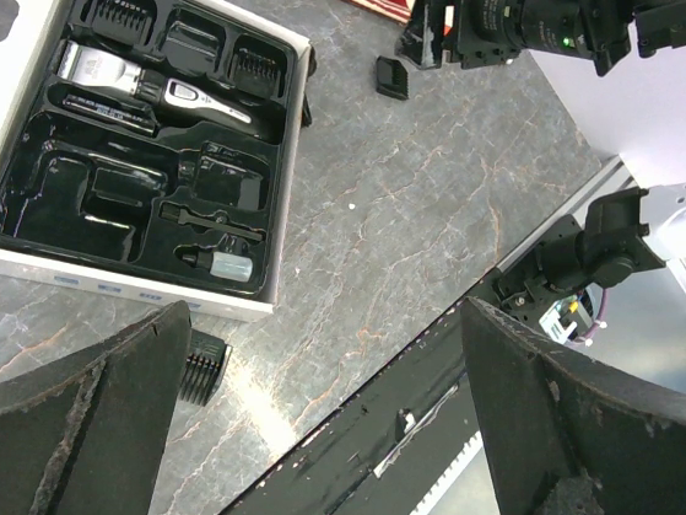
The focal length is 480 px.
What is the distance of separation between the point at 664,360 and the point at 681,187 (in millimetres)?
340

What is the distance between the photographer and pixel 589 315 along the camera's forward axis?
2.104 feet

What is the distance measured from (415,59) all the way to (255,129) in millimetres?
163

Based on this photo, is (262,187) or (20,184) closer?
(20,184)

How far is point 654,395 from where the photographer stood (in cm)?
7.6

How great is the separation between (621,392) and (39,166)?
1.326 ft

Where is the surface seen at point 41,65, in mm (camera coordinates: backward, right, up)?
(-342, -223, 142)

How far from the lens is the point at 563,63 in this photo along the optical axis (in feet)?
2.433

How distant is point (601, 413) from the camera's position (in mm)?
73

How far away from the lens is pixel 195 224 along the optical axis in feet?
1.202

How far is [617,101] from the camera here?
0.735m

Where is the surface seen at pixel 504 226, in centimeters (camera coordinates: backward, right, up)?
(-61.7, 20.6, 3.9)

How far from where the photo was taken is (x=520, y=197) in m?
0.648

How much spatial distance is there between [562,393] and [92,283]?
0.329 m

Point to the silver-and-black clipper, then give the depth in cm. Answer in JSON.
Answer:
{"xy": [151, 84], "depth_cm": 38.3}

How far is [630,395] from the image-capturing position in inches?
3.00

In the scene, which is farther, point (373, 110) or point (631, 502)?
point (373, 110)
